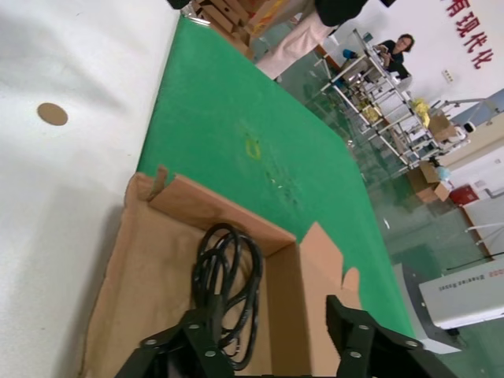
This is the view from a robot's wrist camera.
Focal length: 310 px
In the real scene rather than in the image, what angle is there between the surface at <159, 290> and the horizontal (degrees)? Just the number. 4
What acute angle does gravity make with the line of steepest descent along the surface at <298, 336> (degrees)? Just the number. 6
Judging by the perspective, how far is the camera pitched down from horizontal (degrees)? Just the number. 35
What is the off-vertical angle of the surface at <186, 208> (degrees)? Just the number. 5
